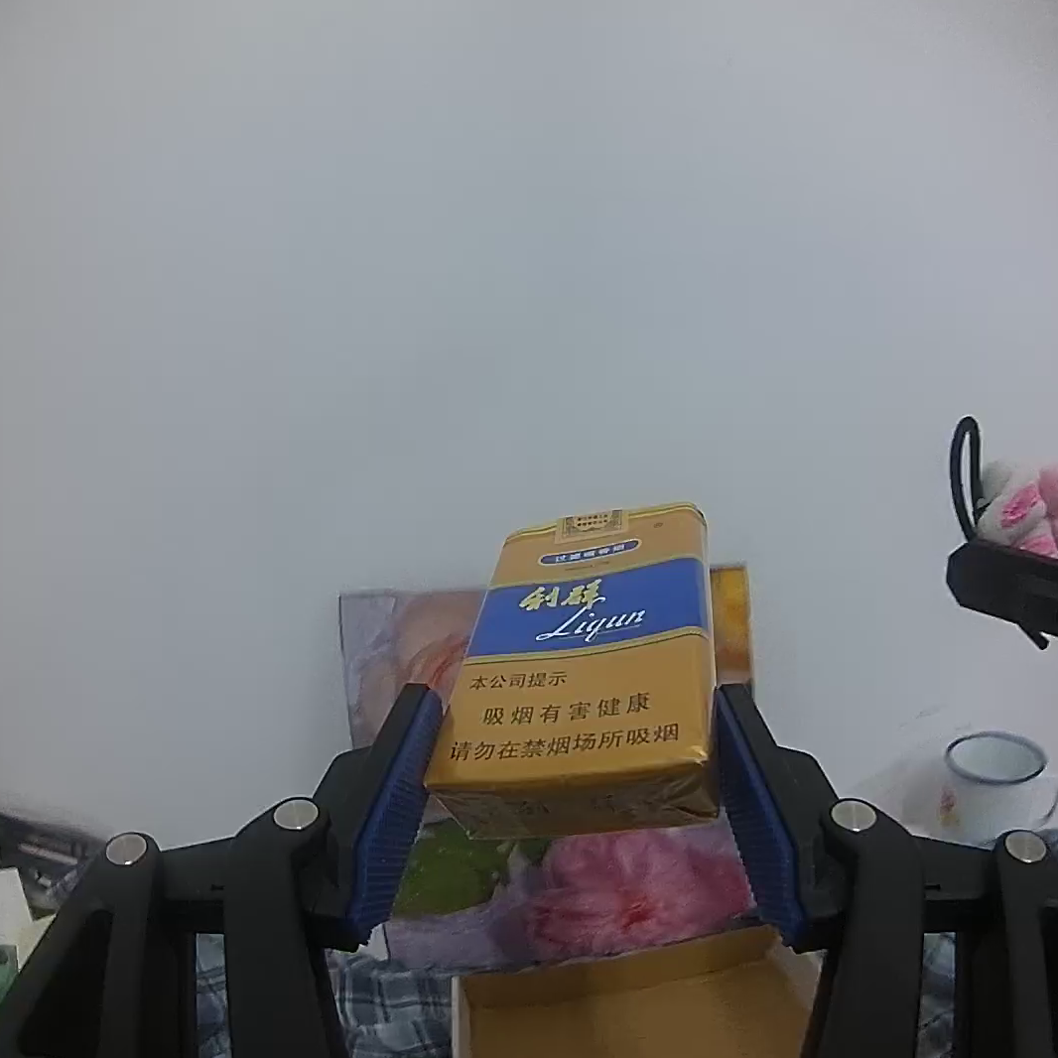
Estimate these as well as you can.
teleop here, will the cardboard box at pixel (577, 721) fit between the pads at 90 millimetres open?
Yes.
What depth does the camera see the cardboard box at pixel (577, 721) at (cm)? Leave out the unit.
10.5
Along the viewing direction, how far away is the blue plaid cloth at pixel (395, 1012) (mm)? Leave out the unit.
309
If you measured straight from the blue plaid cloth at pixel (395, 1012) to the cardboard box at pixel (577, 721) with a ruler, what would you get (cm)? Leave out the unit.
37.6
